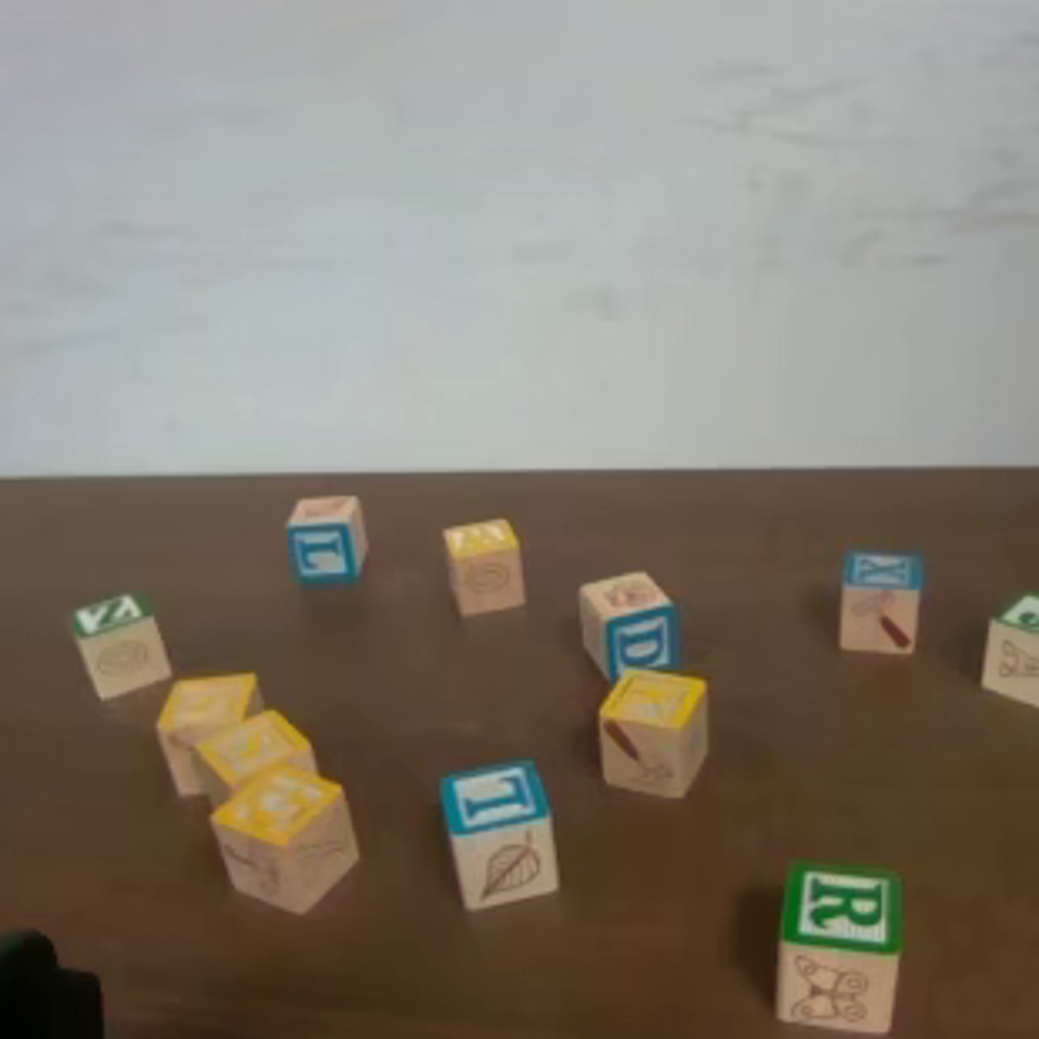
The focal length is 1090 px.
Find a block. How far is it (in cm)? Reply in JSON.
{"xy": [836, 970], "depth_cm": 28.0}
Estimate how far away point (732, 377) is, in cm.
59.5
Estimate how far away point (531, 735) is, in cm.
41.4
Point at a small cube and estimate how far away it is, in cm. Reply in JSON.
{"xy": [1037, 655], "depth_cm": 40.0}
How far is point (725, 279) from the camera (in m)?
0.570
